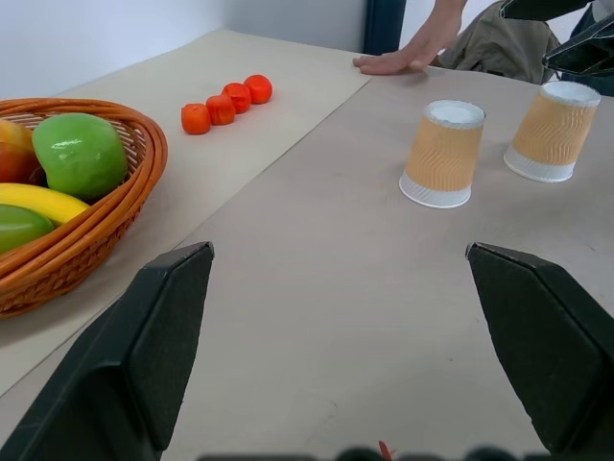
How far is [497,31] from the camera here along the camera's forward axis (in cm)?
102.8

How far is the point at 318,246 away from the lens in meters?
0.33

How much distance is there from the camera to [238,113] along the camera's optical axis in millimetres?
519

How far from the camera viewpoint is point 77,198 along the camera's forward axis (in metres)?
0.32

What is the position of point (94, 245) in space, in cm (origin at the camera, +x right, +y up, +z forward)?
(-14.2, -0.9, 25.2)

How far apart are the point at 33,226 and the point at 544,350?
0.31 m

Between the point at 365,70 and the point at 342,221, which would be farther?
the point at 365,70

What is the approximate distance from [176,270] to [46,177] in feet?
1.11

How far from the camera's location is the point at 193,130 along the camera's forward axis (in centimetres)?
46.5

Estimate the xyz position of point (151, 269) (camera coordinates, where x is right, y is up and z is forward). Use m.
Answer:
(-0.031, -0.007, 0.076)

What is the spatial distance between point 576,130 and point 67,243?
0.45 metres

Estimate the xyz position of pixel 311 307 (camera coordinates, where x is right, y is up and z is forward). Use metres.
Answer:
(0.003, -0.055, 0.277)

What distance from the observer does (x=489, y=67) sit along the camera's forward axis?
1077mm

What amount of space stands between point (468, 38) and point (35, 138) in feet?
3.81

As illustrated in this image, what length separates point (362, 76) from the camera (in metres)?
0.64

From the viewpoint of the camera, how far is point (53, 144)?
0.30m

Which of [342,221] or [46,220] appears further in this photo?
[342,221]

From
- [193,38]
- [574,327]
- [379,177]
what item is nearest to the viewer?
[574,327]

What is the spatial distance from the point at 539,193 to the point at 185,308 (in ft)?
1.34

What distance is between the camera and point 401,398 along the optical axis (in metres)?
0.23

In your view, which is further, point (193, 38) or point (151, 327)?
point (193, 38)

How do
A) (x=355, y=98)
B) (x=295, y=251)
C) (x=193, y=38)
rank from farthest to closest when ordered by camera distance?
(x=193, y=38) > (x=355, y=98) > (x=295, y=251)

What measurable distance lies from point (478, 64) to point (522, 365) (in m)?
1.23
